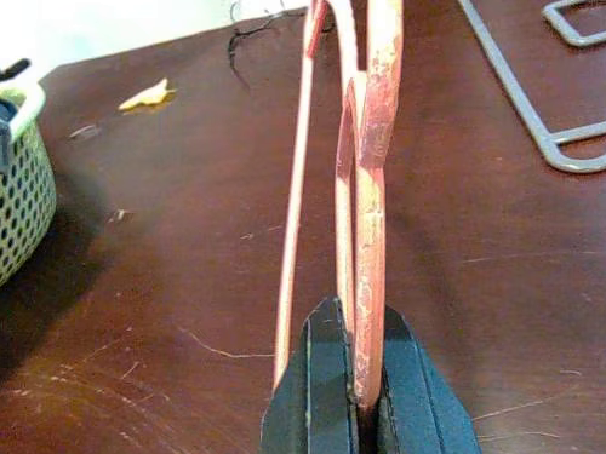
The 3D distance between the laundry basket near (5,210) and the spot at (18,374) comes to 0.117 m.
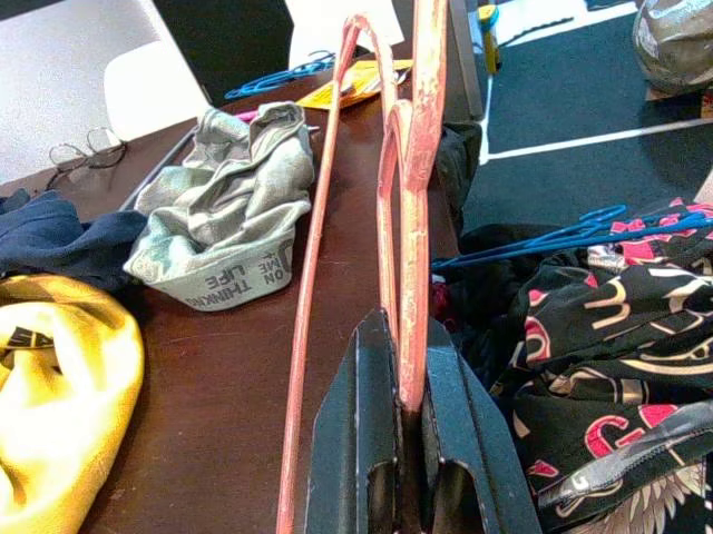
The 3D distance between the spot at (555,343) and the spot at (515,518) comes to 0.250 m.
